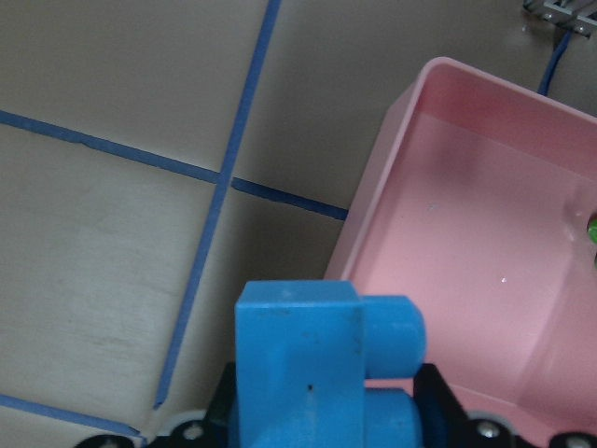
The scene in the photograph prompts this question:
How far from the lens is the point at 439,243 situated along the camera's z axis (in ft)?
1.267

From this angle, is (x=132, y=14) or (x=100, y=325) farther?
(x=100, y=325)

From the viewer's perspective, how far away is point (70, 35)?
0.351 meters

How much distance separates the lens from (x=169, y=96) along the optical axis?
1.184 feet

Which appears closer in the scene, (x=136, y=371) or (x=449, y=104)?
(x=449, y=104)

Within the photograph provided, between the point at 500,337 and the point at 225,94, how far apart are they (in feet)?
1.080

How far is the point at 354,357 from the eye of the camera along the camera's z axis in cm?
12.3

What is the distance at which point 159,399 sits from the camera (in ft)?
1.270

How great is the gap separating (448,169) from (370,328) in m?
0.282

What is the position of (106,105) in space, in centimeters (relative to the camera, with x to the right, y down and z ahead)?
(-16.1, -10.0, 35.8)

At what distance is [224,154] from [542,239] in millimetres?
295

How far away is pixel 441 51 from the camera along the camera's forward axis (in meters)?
0.372

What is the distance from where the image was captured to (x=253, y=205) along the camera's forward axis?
1.229ft

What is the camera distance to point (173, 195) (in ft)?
1.212

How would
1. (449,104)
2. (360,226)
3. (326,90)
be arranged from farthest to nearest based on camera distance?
(326,90) → (449,104) → (360,226)

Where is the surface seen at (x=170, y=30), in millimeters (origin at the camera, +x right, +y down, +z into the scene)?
(-107, -161, 355)

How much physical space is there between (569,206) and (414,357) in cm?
33.7

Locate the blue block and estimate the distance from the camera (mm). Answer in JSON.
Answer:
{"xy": [298, 365], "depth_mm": 122}
